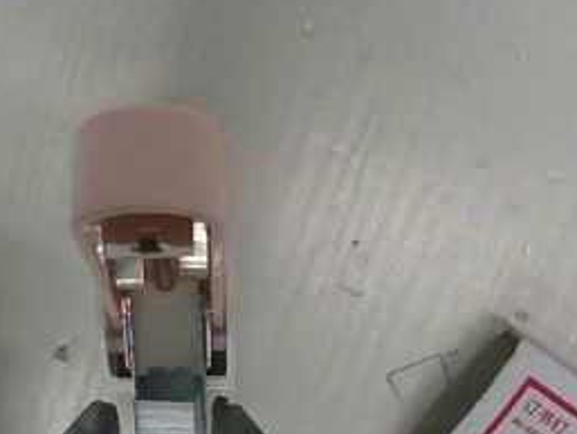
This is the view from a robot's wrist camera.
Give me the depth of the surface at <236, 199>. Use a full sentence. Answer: In camera coordinates, the surface at <236, 199> has a depth of 18.8 centimeters.
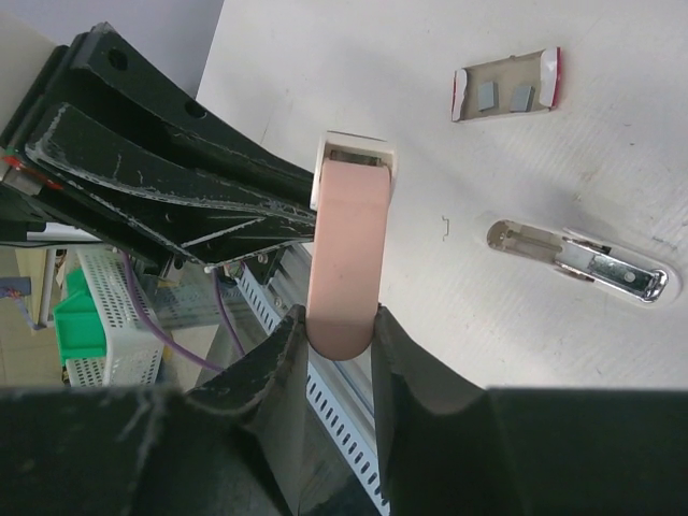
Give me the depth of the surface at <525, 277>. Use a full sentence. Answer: In camera coordinates, the surface at <525, 277> has a depth of 28.8 centimeters.
